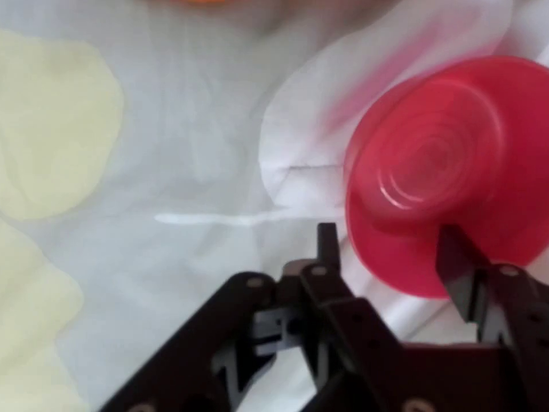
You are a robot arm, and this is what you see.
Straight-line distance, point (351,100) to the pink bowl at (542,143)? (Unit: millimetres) 94 mm
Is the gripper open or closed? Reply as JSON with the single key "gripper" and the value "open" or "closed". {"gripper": "open"}
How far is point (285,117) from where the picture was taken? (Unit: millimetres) 215 mm
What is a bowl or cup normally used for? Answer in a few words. Holding food or drink
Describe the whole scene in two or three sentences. A black gripper reaches in from the bottom of the view, with a pinkish-red bowl or cup between its fingers at the right. Beneath is a wrinkled whitish cloth or sheet with pale yellow rounded patches on the left. A blurry bit of something orange shows at the top edge.
